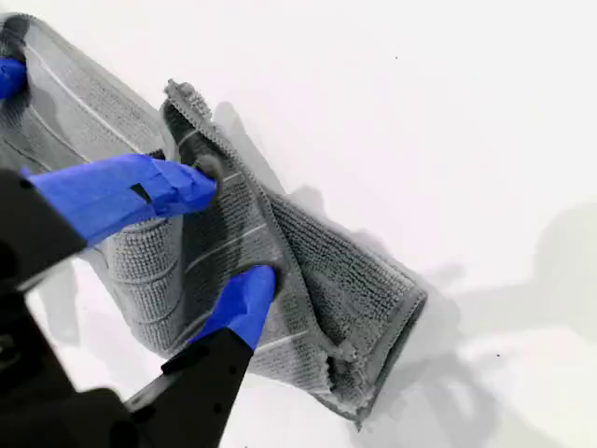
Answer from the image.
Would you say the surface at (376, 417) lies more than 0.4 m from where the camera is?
nope
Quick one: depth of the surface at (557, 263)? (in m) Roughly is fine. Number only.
0.14
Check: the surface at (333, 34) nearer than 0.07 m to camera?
nope
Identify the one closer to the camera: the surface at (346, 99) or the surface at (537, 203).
surface at (537, 203)
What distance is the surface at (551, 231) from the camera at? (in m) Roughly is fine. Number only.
0.14
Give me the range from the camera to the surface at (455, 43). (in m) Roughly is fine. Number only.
0.14
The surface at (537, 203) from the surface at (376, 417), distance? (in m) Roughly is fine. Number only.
0.11
